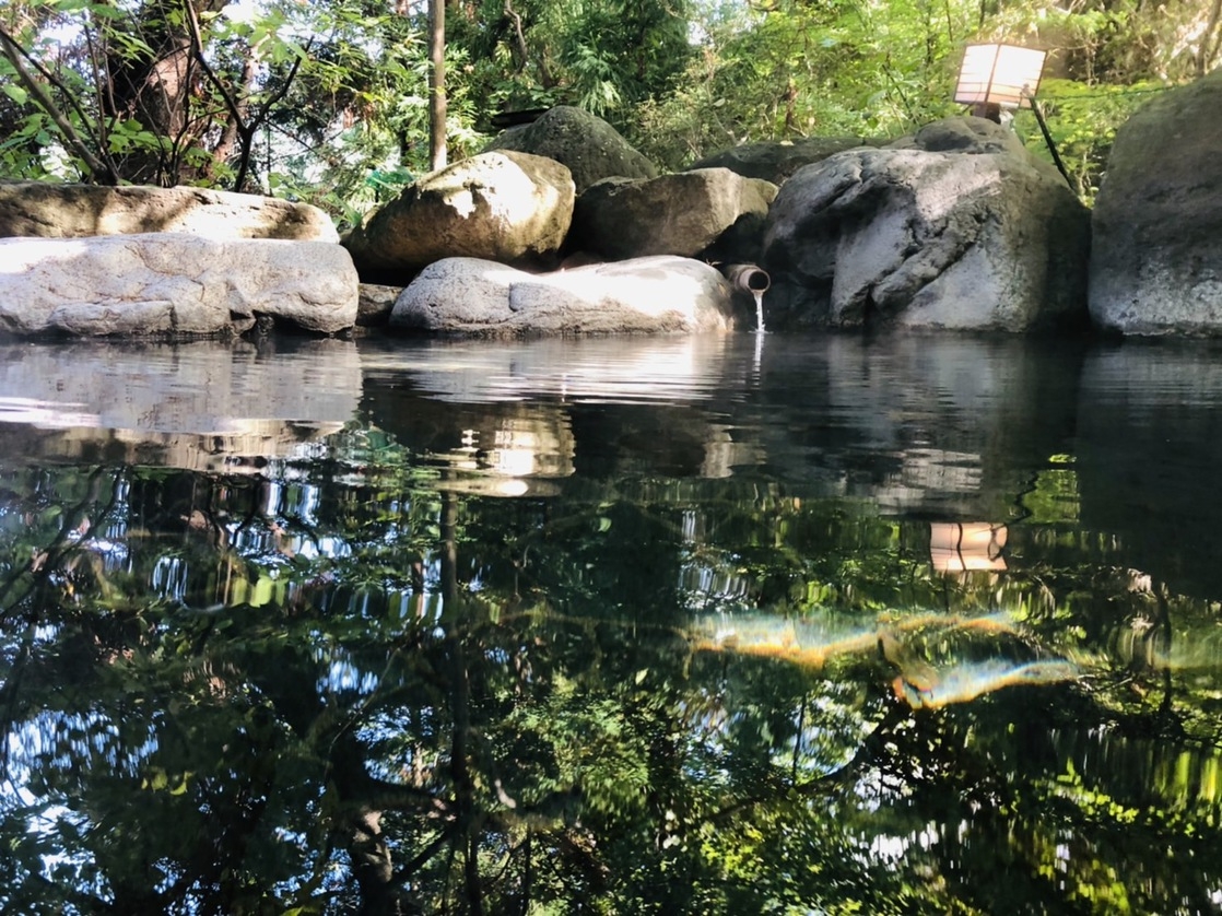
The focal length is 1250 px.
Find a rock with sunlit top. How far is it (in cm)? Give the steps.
Pixel: (565, 300)
Endpoints: (396, 302), (728, 297)
Size in the image = √((728 - 396)² + (302 - 297)²) = 332 px
Real size ≈ 120.0 cm
Distance from the camera = focal length × real size / size in the image = 1250 × 120.0 / 332 = 451.8 cm
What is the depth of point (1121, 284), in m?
4.141
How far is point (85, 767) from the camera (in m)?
1.564
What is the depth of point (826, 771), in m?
1.577
